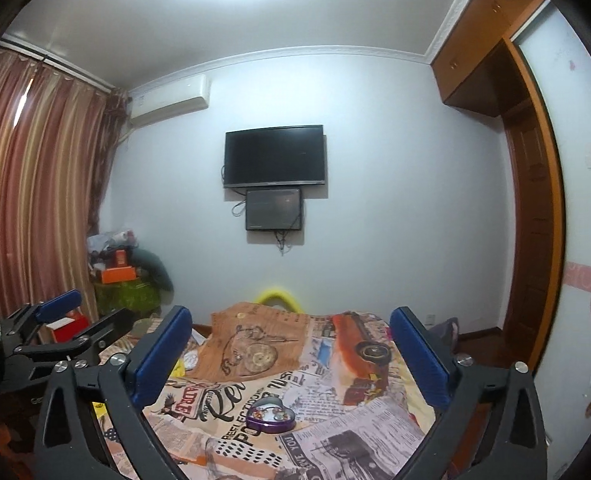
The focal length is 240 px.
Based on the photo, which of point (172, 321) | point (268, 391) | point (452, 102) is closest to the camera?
point (172, 321)

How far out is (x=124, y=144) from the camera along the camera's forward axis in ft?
5.974

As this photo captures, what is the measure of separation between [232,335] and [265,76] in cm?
193.3

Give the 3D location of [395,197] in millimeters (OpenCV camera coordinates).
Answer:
(731, -310, 1600)

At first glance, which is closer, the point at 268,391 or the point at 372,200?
the point at 268,391

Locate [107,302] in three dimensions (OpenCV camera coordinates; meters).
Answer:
(-1.473, 0.491, 1.378)

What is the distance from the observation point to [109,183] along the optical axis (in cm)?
184.4

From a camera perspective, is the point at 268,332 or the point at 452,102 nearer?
the point at 268,332

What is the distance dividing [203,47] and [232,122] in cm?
83.7

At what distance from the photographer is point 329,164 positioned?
5.379ft

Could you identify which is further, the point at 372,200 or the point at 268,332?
the point at 372,200

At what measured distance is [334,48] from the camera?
155.9 centimetres

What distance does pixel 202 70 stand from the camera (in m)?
1.693

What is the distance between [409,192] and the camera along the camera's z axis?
5.207 feet

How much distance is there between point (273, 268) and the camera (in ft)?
5.637

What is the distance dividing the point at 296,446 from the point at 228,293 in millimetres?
1534

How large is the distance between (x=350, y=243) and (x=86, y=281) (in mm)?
2123

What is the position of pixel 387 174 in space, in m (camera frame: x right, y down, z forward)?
(0.673, -0.482, 1.599)

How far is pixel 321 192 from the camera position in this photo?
1.656m

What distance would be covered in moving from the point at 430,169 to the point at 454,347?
52.71 inches

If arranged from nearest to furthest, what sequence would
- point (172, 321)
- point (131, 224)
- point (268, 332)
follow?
1. point (172, 321)
2. point (268, 332)
3. point (131, 224)

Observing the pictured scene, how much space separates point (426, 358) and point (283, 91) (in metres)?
2.002

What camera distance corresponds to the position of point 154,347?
81mm
